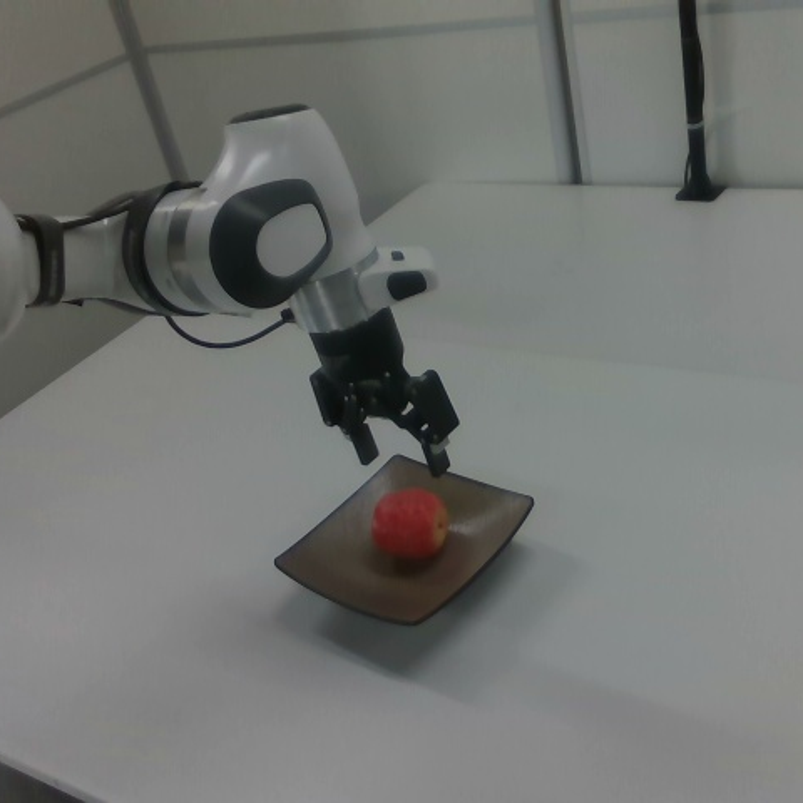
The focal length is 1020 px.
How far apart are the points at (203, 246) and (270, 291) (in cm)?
5.8
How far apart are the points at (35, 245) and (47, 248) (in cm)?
1.0
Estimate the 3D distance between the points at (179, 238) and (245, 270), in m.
0.055
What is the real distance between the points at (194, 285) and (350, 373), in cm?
17.3
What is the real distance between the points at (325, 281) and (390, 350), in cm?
9.0
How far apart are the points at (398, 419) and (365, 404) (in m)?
0.044
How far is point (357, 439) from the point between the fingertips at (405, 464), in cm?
5.3
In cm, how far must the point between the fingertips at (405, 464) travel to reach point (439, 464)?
5.5
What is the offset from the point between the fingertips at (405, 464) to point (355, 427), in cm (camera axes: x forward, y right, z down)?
0.6, -4.8, -3.5
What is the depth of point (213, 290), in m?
0.742
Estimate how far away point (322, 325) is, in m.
0.847
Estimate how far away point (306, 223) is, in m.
0.765
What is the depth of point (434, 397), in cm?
89.0
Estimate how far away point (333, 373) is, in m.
0.883
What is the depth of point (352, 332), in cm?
86.4
